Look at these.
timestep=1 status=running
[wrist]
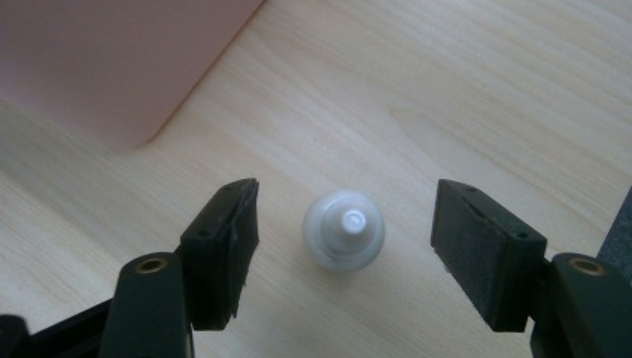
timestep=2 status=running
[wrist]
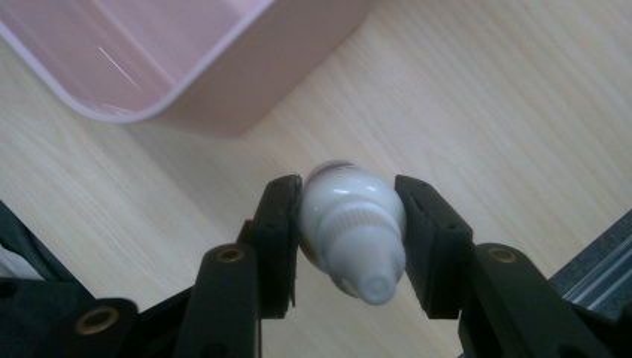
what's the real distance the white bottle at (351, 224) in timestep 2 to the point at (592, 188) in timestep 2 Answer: 24.6 cm
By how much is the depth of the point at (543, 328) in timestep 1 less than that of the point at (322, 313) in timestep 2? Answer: 17.5 cm
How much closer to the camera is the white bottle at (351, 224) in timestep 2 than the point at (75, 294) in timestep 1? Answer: 9.2 cm
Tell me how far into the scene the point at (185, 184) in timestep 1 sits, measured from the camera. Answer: 17.9 cm
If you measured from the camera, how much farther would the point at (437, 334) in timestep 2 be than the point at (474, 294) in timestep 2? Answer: 17.1 cm
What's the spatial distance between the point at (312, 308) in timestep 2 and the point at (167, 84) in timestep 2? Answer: 19.4 cm
